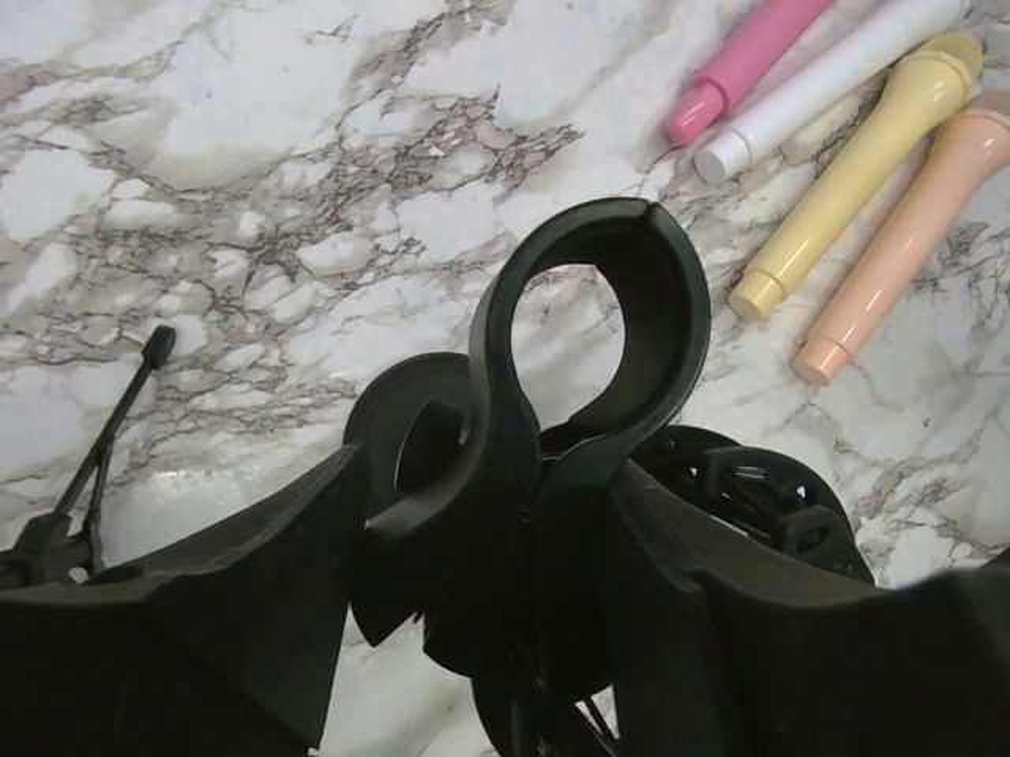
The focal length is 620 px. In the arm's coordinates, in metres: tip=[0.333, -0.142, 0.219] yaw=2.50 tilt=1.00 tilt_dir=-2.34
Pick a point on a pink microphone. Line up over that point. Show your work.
Pink microphone: at (696, 114)
Going straight down, the gripper lands at: (482, 463)
Error right in the image ≈ 0.156 m
Error up in the image ≈ 0.206 m
Image right, in the arm's axes = (cos(yaw), sin(yaw)) = (cos(2.50), sin(2.50)) = (-0.801, 0.598)
Image up, in the arm's axes = (-sin(yaw), cos(yaw)) = (-0.598, -0.801)
Move = error right × image right + error up × image up = 0.156 × (-0.801, 0.598) + 0.206 × (-0.598, -0.801) = (-0.248, -0.072) m
Goal = tip + move = (0.333, -0.142) + (-0.248, -0.072) = (0.085, -0.214) m
Distance to move = √((-0.248)² + (-0.072)²) = 0.258 m
Already lined up (within 0.02 m)? 0.258 ≥ 0.02, so no
